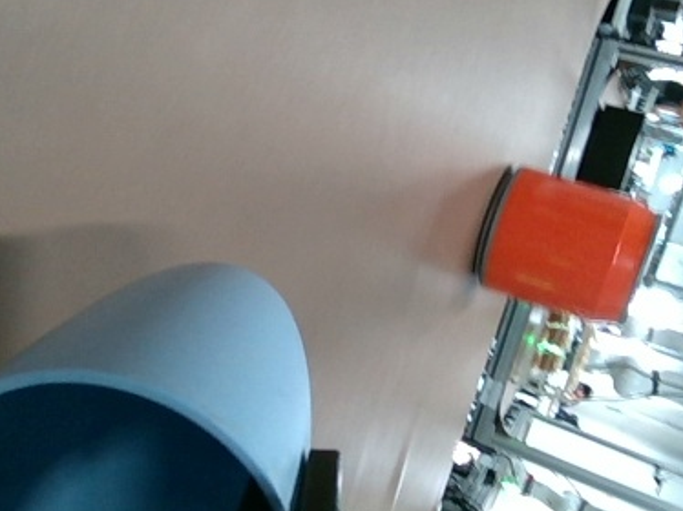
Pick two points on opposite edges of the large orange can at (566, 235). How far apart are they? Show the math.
Real size: about 17.1 cm
Opposite edges: (547, 305), (581, 184)
Apparent size = sqrt((581 - 547)^2 + (305 - 184)^2) = 126 px
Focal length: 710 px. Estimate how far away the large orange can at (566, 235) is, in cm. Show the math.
Depth = focal length * real size / apparent size = 710 * 17.1 / 126 = 96.4 cm
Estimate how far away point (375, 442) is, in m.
0.768
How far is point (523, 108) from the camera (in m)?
0.949
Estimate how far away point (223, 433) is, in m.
0.124
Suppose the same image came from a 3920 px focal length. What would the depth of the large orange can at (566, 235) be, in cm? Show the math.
Depth = focal length * real size / apparent size = 3920 * 17.1 / 126 = 532.0 cm
